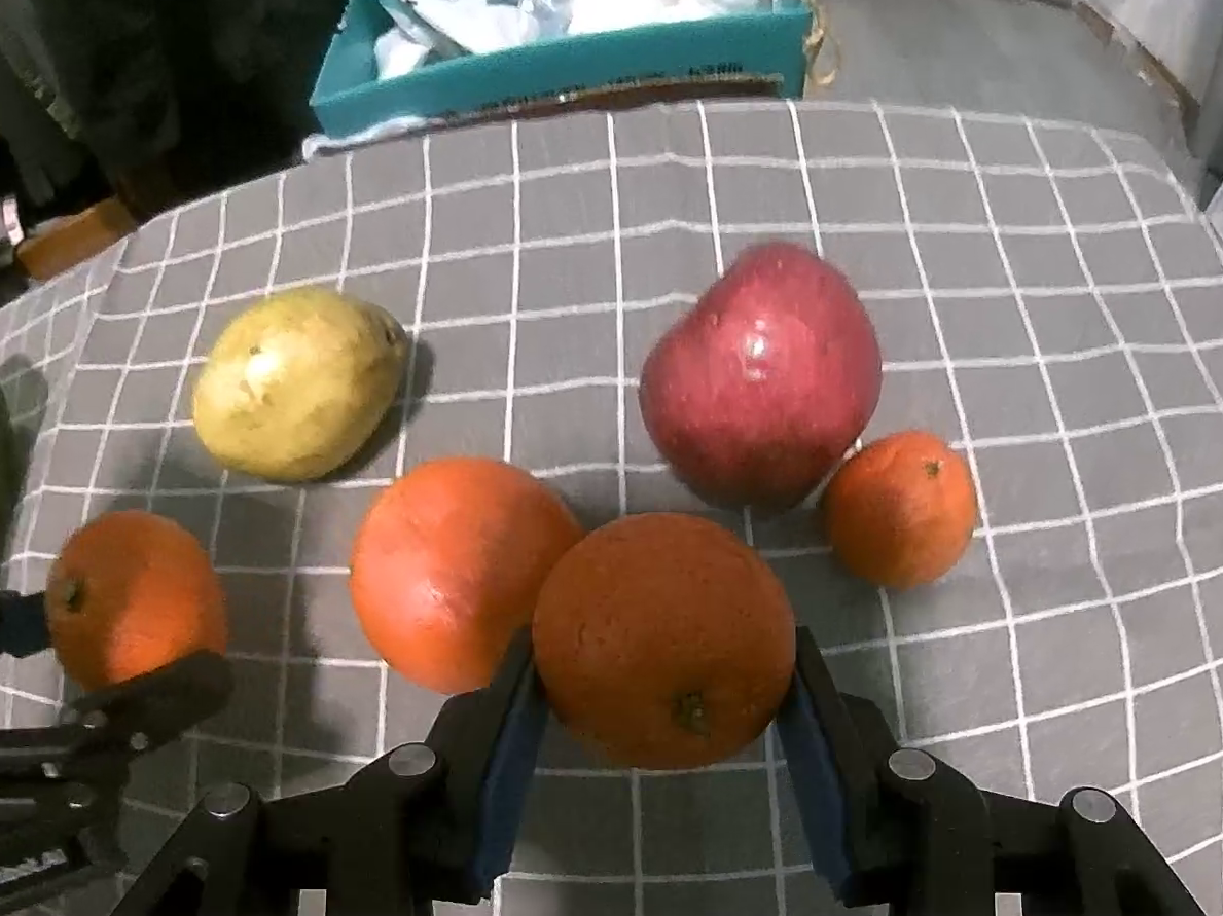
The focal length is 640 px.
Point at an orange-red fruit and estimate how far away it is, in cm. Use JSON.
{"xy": [661, 625], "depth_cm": 9.1}
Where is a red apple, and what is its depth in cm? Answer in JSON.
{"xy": [764, 383], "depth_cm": 15.2}
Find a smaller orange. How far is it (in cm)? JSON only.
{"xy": [901, 509], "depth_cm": 15.9}
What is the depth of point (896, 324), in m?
0.220
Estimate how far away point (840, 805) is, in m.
0.069
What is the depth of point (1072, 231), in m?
0.220
